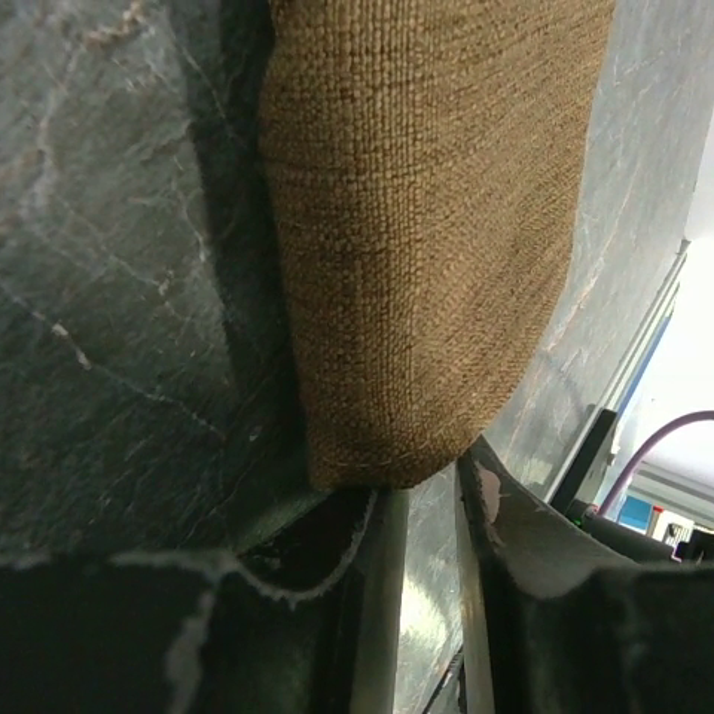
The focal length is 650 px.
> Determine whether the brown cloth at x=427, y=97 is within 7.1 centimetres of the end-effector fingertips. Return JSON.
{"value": false}
